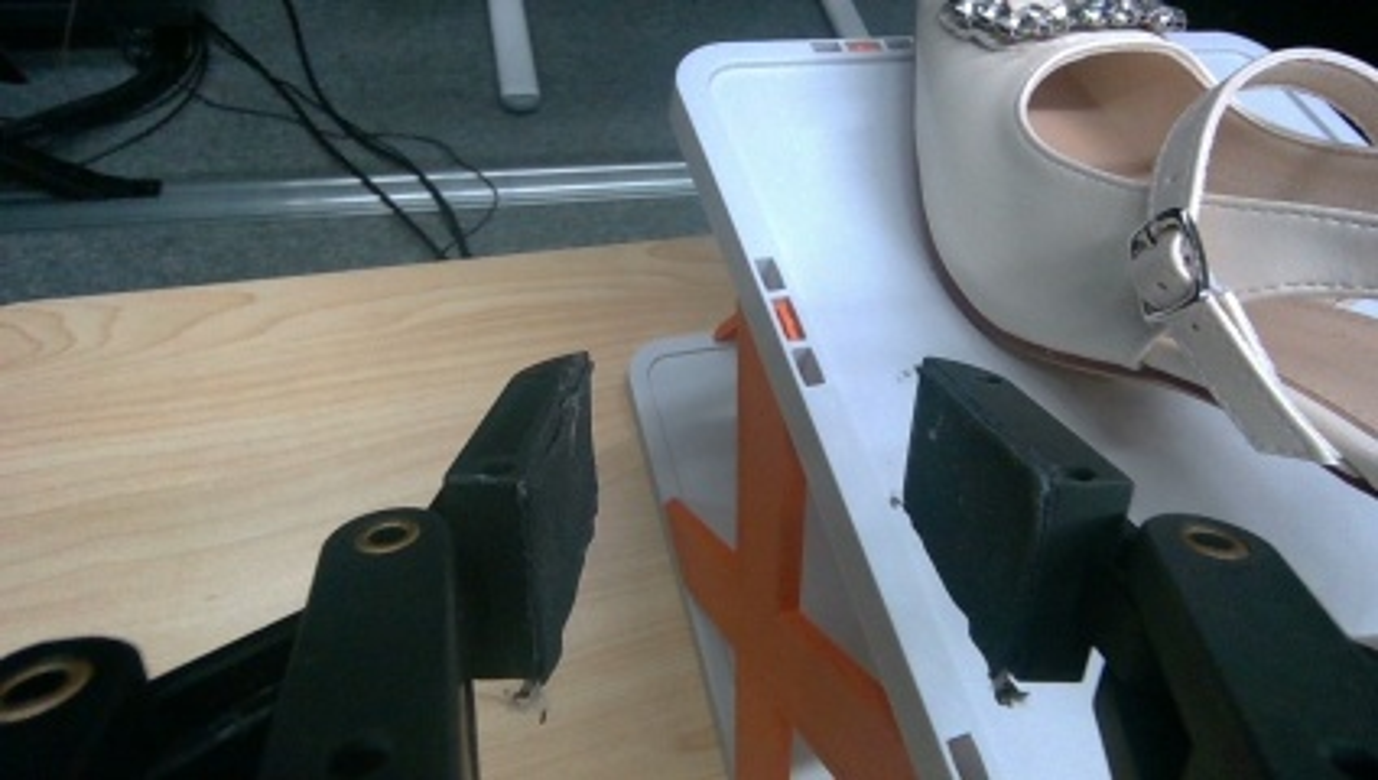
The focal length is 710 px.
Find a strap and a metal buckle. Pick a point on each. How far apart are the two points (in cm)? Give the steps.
Strap: at (1187, 300), depth ≈ 11.3 cm
Metal buckle: at (1168, 225), depth ≈ 11.6 cm
Gap across the image ≈ 1.3 cm
Depth gap = 11.6 - 11.3 = 0.3 cm
Distance = sqrt(gap across the image^2 + depth gap^2) = sqrt(1.3^2 + 0.3^2) = 1.3 cm
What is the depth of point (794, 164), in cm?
19.3
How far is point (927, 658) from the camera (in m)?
0.130
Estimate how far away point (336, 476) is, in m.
0.303
